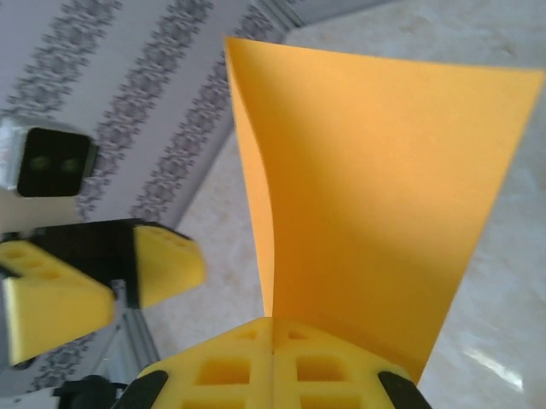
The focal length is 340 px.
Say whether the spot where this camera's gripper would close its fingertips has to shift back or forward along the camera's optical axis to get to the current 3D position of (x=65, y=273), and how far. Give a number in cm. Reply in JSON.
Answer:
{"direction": "forward", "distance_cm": 5.5}

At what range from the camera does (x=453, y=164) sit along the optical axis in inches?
3.12

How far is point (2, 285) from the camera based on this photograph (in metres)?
0.129

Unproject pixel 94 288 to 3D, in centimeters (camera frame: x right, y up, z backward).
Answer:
(-7.7, -3.5, -14.4)

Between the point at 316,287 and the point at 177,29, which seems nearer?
the point at 316,287

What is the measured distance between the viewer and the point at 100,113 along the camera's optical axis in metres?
0.617

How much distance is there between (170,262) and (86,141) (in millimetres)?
85

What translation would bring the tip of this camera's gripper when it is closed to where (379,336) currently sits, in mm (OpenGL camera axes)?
(29, -1, 0)

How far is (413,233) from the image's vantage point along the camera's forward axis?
0.280 feet

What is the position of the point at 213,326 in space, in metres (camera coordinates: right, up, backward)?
(-0.089, -0.177, -0.500)

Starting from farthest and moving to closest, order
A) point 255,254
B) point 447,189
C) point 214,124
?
point 214,124 > point 255,254 > point 447,189

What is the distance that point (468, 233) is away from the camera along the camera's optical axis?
0.081 meters

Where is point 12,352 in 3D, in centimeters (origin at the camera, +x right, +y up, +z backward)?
(-9.4, -5.2, -12.0)

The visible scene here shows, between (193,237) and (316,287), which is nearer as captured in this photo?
(316,287)

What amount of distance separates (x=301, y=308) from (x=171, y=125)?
65.9 cm

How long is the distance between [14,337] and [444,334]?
0.293m

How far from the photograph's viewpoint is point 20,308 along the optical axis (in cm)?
12.5

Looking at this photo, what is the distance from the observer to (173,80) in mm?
669

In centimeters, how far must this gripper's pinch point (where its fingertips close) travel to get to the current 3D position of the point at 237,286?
42.0

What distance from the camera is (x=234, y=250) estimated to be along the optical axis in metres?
0.546

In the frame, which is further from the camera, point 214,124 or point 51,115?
point 214,124

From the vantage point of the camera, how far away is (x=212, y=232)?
61.8cm

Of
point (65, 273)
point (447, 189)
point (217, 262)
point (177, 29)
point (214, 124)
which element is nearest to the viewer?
point (447, 189)

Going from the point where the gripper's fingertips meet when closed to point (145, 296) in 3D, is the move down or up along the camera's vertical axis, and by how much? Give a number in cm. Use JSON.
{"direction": "down", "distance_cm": 2.2}

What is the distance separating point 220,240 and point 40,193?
414 millimetres

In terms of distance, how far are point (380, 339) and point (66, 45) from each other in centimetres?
68.8
